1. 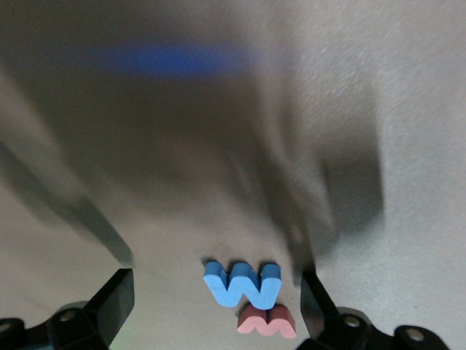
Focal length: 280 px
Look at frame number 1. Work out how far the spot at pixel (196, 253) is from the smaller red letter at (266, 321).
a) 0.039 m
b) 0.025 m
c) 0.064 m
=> c
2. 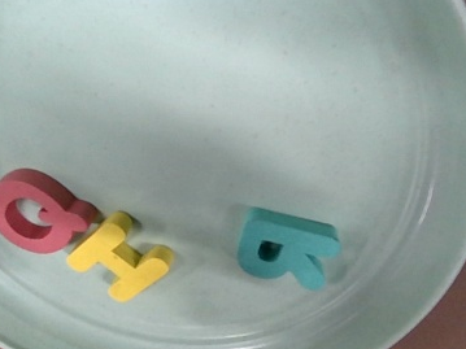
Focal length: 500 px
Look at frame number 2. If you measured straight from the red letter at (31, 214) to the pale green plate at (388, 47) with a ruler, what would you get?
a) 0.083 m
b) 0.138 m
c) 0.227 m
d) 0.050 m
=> b
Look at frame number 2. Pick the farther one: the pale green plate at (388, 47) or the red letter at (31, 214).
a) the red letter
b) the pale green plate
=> a
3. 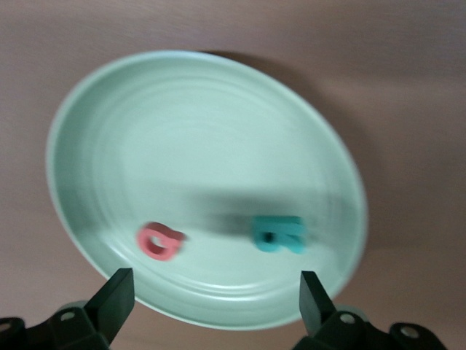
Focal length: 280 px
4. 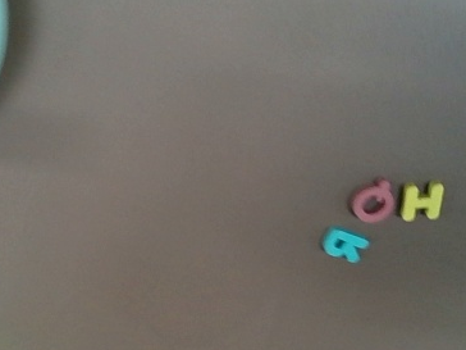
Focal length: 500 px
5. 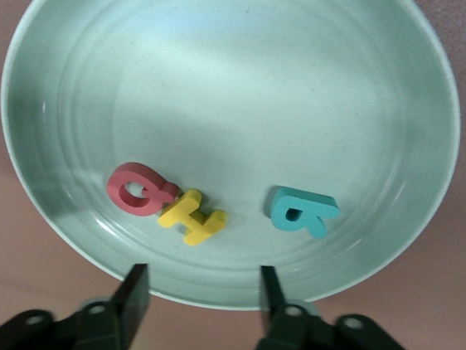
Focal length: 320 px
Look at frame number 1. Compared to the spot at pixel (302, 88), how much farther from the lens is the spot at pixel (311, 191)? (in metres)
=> 0.023 m
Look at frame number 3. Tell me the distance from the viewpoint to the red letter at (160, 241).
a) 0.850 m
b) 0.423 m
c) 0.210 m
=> c
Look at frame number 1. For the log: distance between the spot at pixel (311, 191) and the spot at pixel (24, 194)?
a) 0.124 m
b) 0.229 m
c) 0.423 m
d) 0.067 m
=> a
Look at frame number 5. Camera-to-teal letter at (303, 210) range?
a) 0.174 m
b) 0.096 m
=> a
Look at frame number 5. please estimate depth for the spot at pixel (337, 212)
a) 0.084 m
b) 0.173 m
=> b
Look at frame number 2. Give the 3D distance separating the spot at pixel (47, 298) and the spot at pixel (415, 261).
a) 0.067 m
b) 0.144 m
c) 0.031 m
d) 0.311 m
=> b
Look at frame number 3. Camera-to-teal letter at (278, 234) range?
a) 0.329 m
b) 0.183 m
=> b
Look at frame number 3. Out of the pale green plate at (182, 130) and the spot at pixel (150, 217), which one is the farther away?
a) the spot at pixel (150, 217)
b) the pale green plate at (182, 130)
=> a
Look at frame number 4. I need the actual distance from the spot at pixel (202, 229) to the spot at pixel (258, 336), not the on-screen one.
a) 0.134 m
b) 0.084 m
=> a
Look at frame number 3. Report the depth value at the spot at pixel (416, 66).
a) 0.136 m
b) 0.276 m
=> a
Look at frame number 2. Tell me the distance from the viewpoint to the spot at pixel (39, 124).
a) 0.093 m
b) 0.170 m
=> b
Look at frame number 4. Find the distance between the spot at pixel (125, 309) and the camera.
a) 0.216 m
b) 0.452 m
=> b
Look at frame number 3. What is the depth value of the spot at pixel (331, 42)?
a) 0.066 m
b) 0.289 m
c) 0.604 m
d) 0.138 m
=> d
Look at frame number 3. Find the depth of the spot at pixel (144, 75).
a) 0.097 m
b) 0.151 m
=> b
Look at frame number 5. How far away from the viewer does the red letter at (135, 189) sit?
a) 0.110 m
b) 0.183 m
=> b
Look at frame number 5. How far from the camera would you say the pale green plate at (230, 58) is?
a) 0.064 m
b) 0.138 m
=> b
